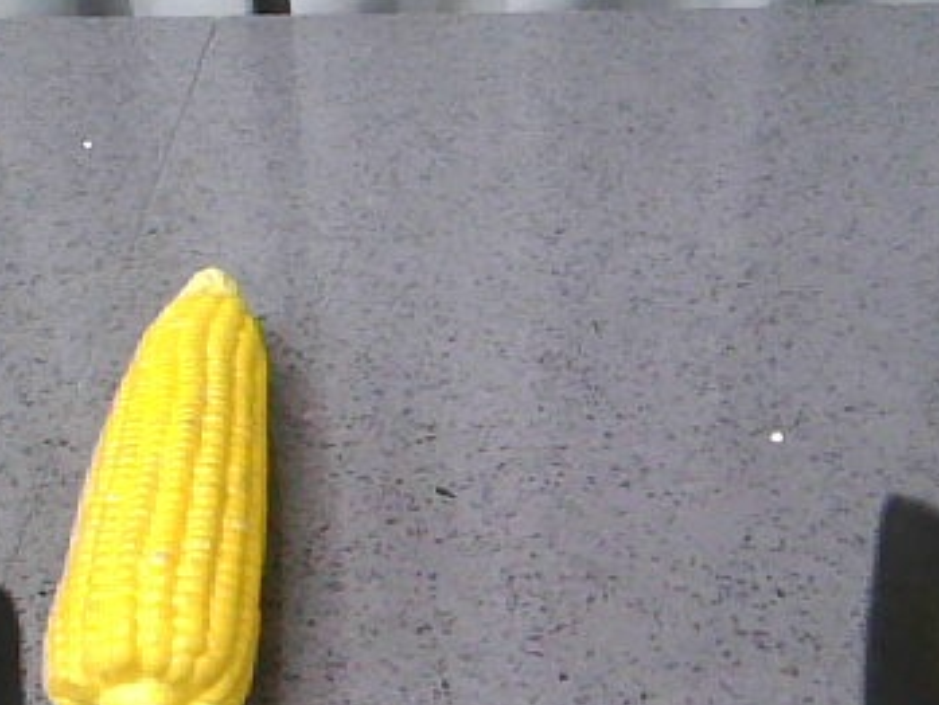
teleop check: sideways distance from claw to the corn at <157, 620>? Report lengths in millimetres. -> left by 65mm
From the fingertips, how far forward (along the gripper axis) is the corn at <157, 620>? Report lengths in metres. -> 0.156m
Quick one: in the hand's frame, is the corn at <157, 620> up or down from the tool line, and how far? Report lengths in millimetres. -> down by 105mm
